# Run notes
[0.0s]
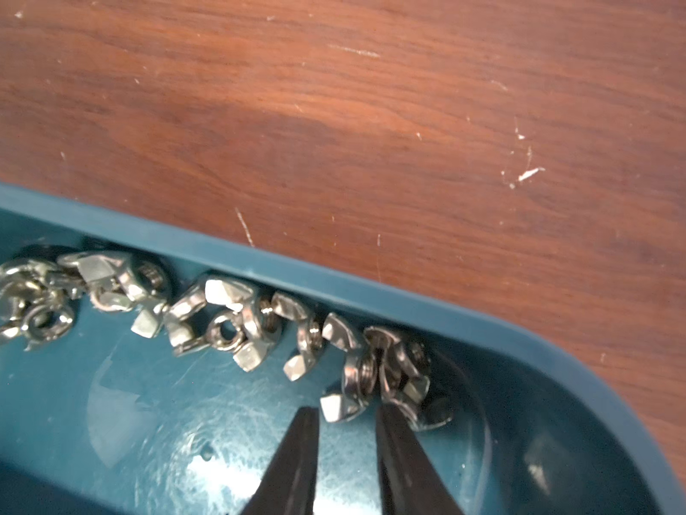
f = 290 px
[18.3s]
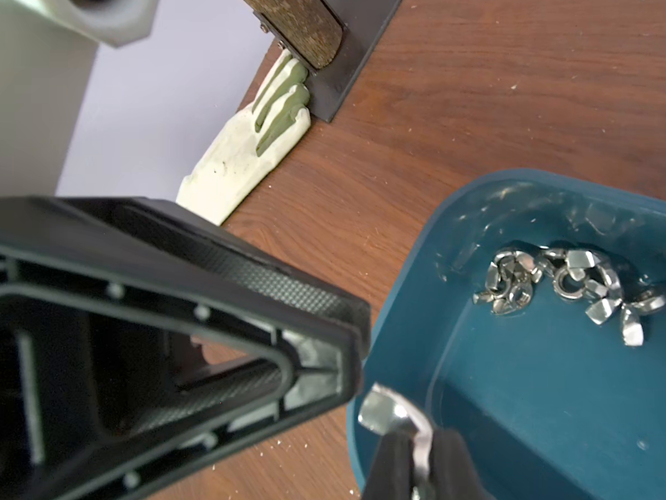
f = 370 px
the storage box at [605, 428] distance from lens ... 16.1 centimetres
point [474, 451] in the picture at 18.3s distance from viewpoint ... 20.0 centimetres
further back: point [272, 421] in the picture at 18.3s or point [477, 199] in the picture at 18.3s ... point [477, 199] in the picture at 18.3s
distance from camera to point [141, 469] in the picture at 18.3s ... 9.1 centimetres
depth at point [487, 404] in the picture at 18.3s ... 20.3 centimetres
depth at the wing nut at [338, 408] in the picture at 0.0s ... 11.1 centimetres
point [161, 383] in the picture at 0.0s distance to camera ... 12.2 centimetres
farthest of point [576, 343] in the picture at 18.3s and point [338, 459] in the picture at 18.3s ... point [338, 459] in the picture at 18.3s
